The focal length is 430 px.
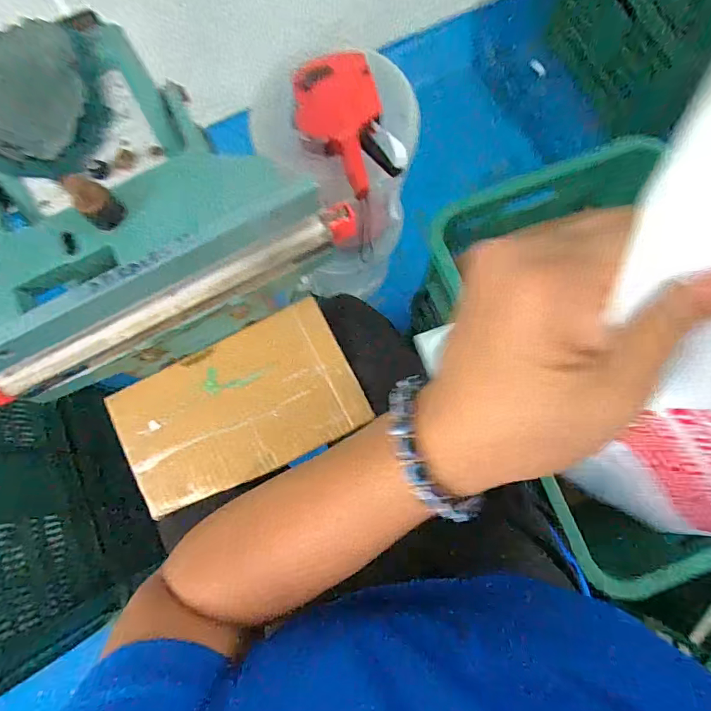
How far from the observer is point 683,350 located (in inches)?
4.78

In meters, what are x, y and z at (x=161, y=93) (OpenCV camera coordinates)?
(-0.196, -0.265, 0.431)

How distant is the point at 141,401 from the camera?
50.5 cm

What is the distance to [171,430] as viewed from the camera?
0.509 meters

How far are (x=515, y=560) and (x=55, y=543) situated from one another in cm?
68.6

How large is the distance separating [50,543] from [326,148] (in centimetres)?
73.2

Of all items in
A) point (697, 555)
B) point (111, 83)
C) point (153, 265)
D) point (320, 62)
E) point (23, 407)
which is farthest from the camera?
point (23, 407)

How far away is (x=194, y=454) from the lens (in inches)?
19.81

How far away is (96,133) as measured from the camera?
1.348 ft

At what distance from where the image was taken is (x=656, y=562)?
489 millimetres

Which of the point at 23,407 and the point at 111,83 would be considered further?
the point at 23,407

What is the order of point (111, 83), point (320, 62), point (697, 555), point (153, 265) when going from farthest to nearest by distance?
point (320, 62) > point (697, 555) > point (111, 83) > point (153, 265)

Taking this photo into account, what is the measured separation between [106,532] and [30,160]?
64.7cm

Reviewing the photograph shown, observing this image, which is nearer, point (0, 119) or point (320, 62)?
point (0, 119)

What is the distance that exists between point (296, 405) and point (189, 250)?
21.7 centimetres

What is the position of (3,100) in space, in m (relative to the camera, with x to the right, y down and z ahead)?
(-0.321, -0.233, 0.389)

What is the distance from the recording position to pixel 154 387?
0.509m

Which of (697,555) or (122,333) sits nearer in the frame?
(122,333)

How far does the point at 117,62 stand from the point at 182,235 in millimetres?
194

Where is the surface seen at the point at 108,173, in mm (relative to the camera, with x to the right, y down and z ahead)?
(-243, -179, 419)

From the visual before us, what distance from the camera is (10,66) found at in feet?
1.278

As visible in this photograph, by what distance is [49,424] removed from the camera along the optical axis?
73.4 cm

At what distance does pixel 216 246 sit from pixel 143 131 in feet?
0.493
